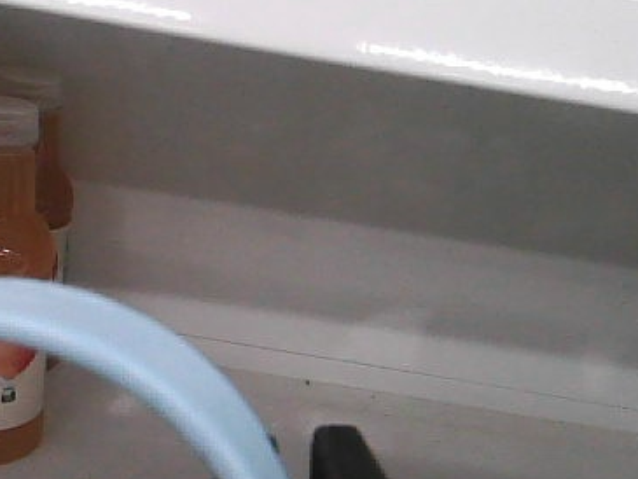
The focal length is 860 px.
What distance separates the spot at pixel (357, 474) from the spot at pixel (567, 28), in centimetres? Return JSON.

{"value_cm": 15.7}

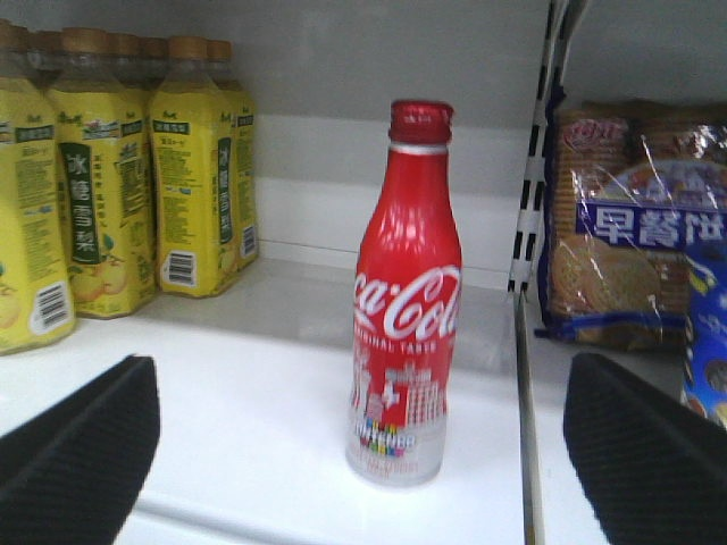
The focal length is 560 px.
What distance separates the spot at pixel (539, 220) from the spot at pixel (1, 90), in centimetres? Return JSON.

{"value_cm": 43.3}

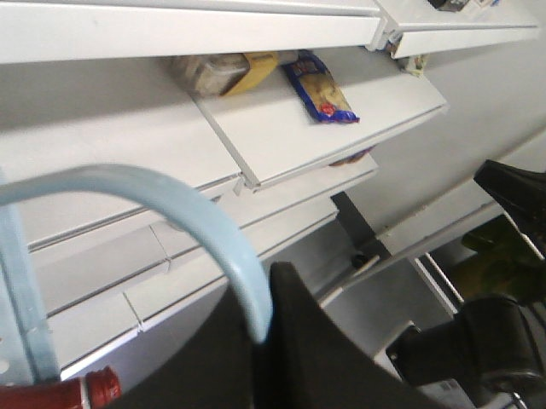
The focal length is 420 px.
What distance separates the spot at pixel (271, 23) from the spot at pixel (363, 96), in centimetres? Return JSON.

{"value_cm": 73.2}

